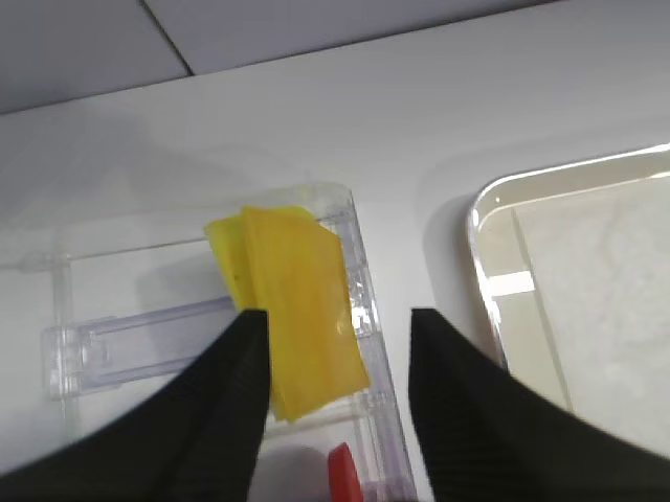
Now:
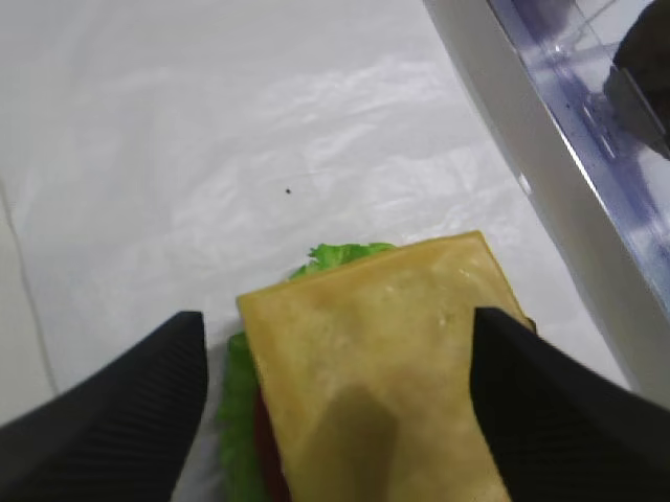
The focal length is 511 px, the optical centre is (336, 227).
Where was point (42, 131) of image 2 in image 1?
[592, 374]
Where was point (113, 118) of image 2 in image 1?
[640, 366]
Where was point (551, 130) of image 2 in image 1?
out of view
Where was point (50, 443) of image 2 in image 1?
on the gripper
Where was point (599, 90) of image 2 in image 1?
out of view
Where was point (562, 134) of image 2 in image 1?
out of view
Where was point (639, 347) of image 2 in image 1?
out of view
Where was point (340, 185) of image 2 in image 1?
out of view
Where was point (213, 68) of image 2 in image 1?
out of view
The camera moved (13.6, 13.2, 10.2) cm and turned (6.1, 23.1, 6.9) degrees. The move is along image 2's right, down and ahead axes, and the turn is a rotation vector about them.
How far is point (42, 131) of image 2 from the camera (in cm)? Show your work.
In image 1: (592, 374)
Lens distortion: small
Corrected for the turn = (592, 374) rotated by (-6.1, -23.1, -6.9) degrees = (389, 397)
Shift in x = 389 - 42 = 347 px
Pixels from centre = 389 - 336 = 53 px
Depth = (focal length * move right - pixels from centre * move ahead) / shift = (511 * 13.6 - 53 * 10.2) / 347 = (6949.6 - 540.6) / 347 = 6409 / 347 = 18.5 cm
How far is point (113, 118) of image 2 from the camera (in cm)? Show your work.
In image 1: (640, 366)
Lens distortion: small
Corrected for the turn = (640, 366) rotated by (-6.1, -23.1, -6.9) degrees = (425, 380)
Shift in x = 425 - 113 = 312 px
Pixels from centre = 425 - 336 = 89 px
Depth = (focal length * move right - pixels from centre * move ahead) / shift = (511 * 13.6 - 89 * 10.2) / 312 = (6949.6 - 907.8) / 312 = 6041.8 / 312 = 19.4 cm
